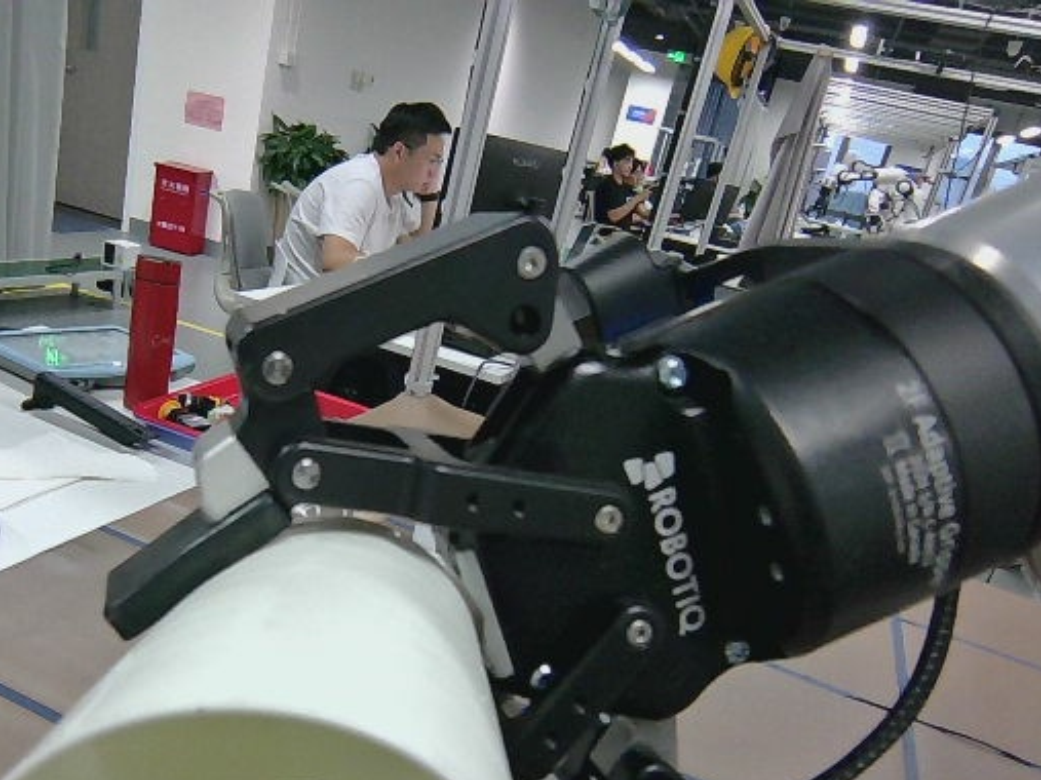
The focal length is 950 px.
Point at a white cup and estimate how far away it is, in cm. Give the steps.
Location: (323, 661)
Endpoints: (27, 755), (504, 755)
Size in the image = 504 - 27 = 477 px
Physical size ~ 6.7 cm
Distance = focal length * physical size / size in the image = 950 * 6.7 / 477 = 13.3 cm
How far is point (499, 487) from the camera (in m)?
0.176
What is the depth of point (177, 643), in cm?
14.1
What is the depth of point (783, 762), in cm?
75.9
